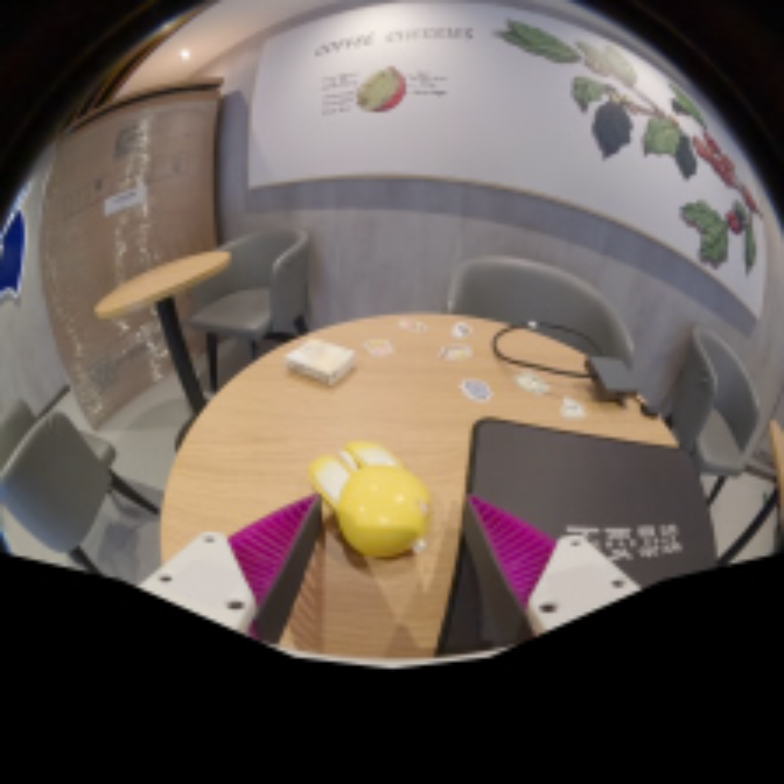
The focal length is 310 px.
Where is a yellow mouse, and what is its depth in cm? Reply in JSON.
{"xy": [383, 509], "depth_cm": 16.4}
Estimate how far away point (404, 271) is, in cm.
136.3
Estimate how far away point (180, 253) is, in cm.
137.5
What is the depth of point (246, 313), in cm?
131.6
